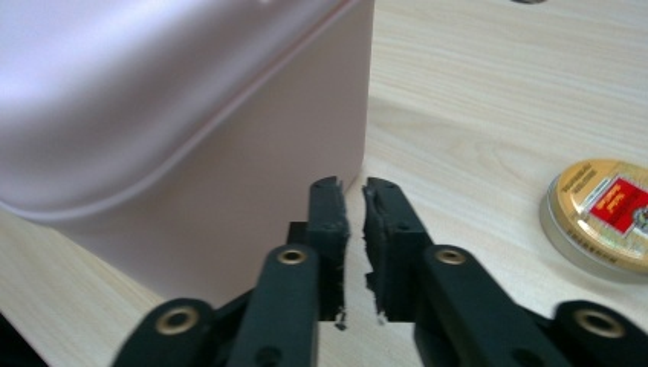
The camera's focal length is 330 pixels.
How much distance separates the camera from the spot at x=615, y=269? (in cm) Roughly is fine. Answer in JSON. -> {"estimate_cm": 17}
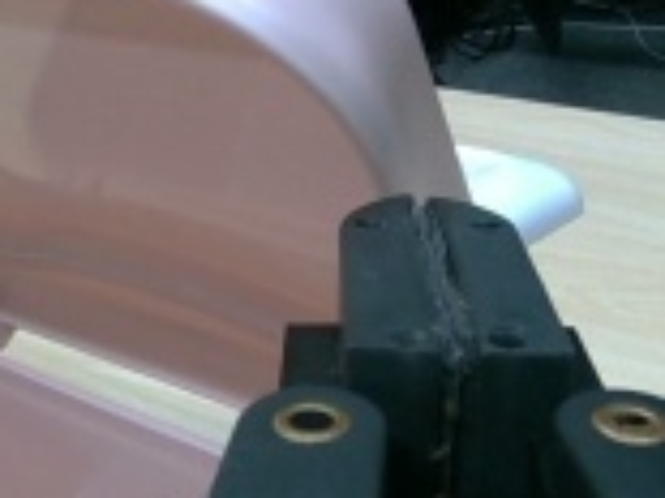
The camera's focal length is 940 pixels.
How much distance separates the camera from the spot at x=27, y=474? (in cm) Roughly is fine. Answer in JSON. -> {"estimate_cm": 31}
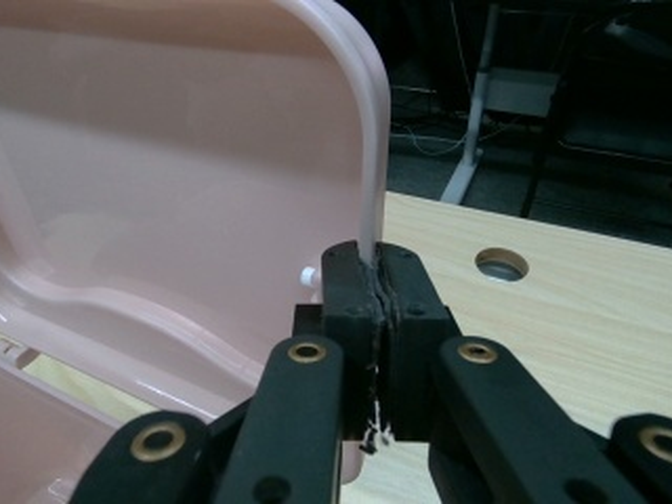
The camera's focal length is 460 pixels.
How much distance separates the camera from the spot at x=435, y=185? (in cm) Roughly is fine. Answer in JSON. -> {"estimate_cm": 169}
